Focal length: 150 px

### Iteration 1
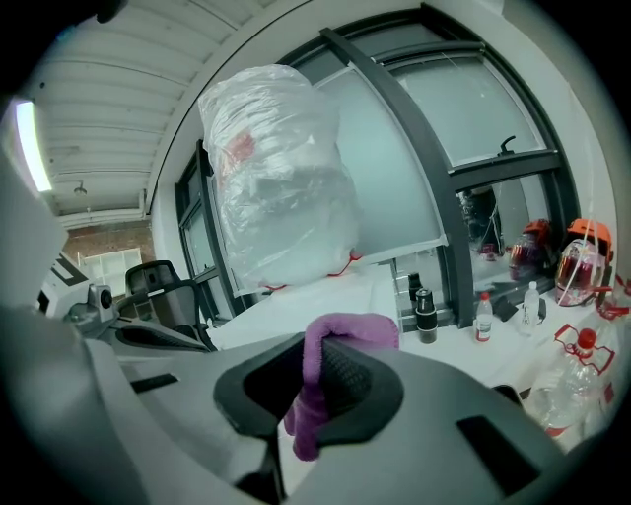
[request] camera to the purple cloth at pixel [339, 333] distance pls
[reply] Around 0.096 m.
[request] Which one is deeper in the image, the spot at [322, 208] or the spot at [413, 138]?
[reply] The spot at [413, 138].

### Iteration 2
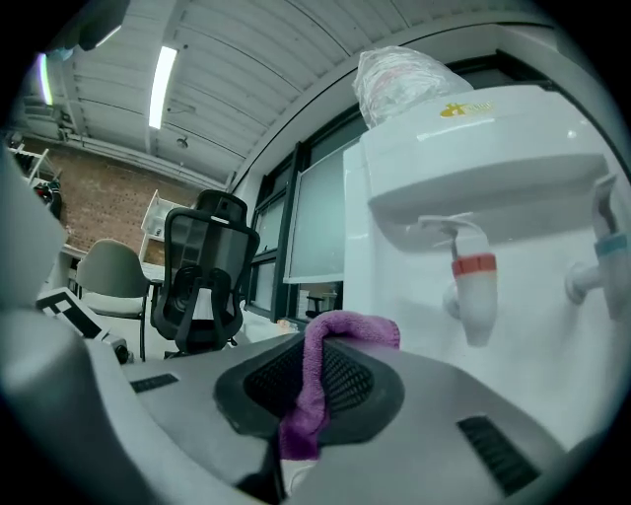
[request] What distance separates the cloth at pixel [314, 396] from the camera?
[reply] Around 0.088 m.
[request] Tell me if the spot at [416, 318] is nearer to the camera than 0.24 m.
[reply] Yes.
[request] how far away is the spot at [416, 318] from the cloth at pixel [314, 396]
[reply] Around 0.100 m.
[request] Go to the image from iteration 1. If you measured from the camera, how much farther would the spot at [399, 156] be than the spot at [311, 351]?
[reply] Around 0.490 m.
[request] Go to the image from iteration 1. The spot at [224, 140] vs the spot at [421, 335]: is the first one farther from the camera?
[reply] No.
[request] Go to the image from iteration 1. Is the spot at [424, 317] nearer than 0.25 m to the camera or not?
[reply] No.
